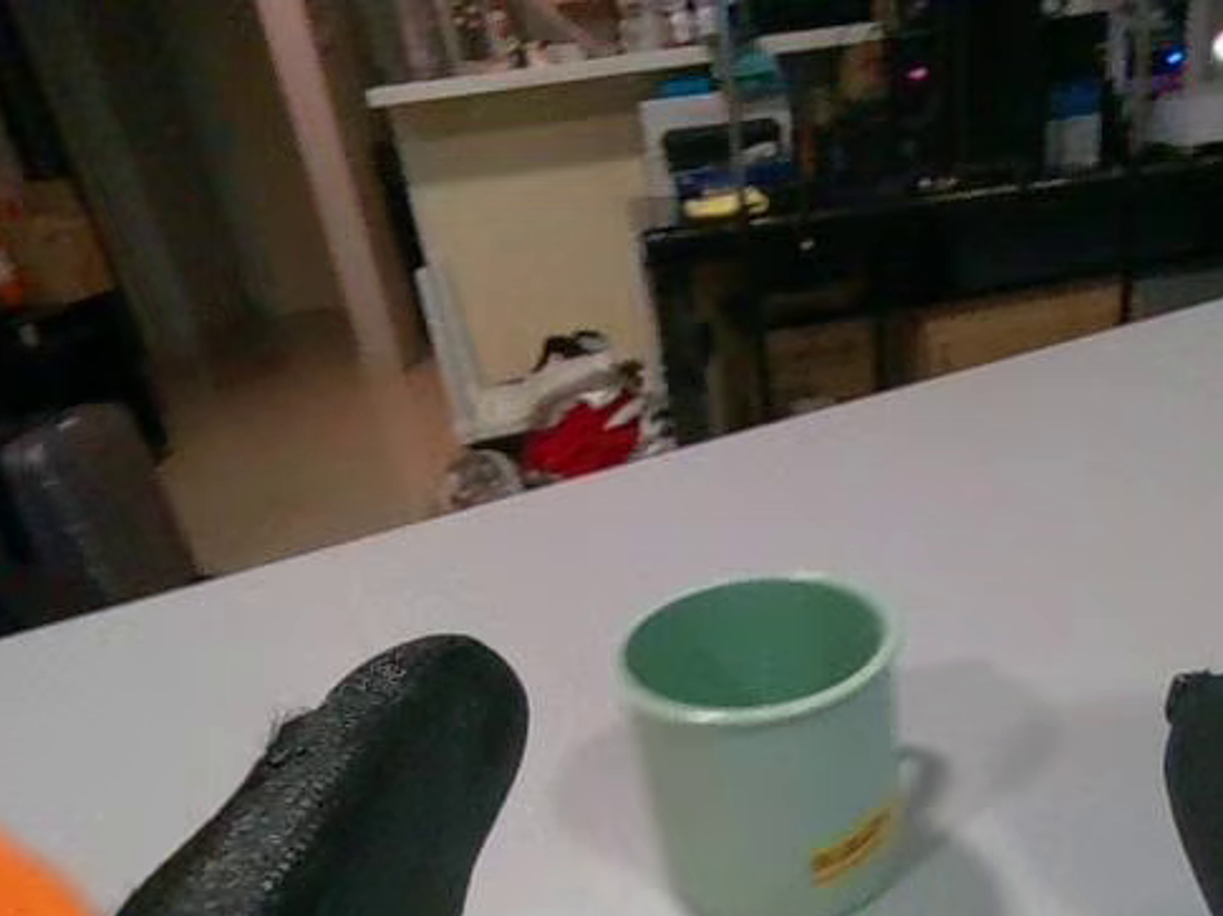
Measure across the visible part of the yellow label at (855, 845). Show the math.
Physical span ≈ 3.2 cm
Endpoints: (815, 876), (900, 813)
Span in pixels = sqrt((900 - 815)^2 + (876 - 813)^2) = 106 px
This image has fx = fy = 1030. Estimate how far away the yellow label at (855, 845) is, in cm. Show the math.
Depth = focal length * physical span / span in pixels = 1030 * 3.2 / 106 = 31.1 cm
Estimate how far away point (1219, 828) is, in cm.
9.0
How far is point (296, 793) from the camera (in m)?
0.07
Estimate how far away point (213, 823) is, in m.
0.07
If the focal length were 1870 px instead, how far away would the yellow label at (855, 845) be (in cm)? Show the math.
Depth = focal length * physical span / span in pixels = 1870 * 3.2 / 106 = 56.5 cm
